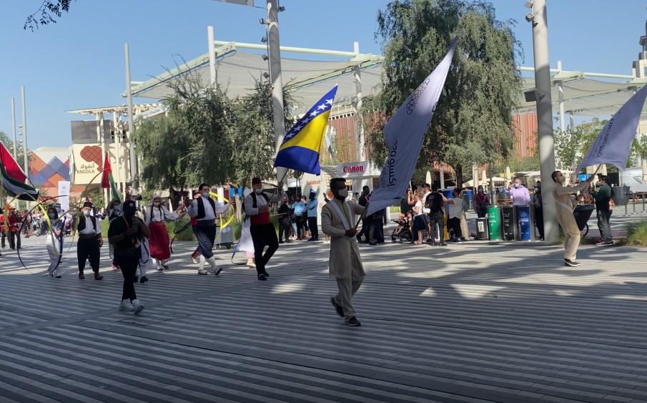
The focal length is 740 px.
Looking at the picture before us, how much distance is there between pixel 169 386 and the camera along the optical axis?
6.40 m

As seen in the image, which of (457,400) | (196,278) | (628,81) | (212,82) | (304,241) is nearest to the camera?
(457,400)

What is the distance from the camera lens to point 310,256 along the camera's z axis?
60.1 feet

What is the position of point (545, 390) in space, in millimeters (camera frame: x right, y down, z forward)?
(1701, 1449, 5652)

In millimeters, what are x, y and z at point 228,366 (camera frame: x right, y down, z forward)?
(-910, 1574, 7047)

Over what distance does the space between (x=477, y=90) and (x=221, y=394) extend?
19.5m

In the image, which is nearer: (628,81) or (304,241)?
(304,241)

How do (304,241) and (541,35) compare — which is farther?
(304,241)

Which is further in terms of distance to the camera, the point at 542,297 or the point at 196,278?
the point at 196,278

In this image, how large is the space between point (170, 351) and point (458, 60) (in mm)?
18164

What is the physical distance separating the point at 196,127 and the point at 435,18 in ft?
35.9

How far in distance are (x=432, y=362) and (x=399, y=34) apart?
19.1 metres

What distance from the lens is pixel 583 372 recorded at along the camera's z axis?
6.11 meters

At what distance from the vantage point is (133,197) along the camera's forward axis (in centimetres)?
1395

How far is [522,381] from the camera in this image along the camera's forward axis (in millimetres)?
5945

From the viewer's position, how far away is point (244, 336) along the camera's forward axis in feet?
27.7

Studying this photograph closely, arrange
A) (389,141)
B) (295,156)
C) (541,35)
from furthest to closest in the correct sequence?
(541,35) → (295,156) → (389,141)

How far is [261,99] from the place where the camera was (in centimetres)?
2955

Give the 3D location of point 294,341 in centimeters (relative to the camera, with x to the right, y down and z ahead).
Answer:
(-32, 153, 805)

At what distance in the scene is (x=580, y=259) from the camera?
14.2m

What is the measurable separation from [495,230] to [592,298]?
10.2 m

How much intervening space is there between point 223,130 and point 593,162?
2076 cm

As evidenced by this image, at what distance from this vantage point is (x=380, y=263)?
15.7 meters
